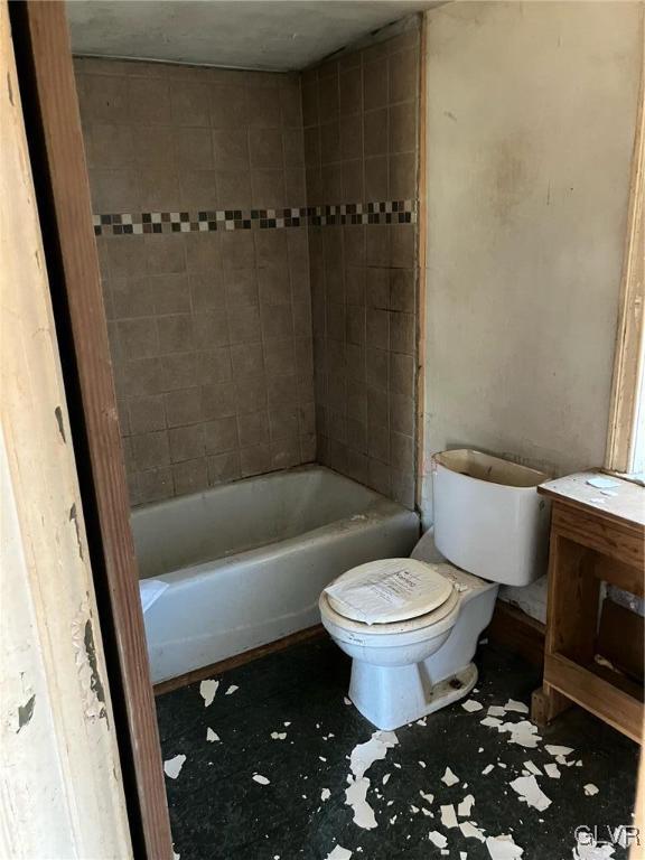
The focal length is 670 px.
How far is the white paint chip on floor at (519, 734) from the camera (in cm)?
204.3
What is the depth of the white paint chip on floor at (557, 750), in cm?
197.1
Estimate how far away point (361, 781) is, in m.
1.94
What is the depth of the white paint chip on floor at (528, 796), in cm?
182.9
